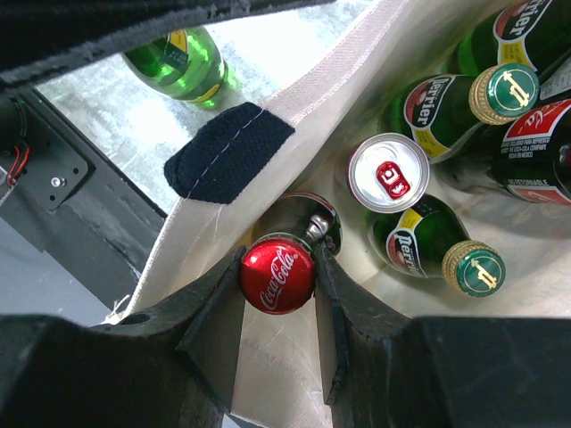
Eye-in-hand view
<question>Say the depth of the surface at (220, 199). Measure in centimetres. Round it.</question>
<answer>approx. 12 cm</answer>
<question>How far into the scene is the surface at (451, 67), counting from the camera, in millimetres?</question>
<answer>approx. 301 mm</answer>
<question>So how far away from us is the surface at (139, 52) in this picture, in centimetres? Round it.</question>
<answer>approx. 24 cm</answer>
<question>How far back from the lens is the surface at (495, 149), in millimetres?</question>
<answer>approx. 232 mm</answer>
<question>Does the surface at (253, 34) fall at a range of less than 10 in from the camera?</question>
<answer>no</answer>
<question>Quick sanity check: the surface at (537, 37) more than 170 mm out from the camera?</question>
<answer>yes</answer>
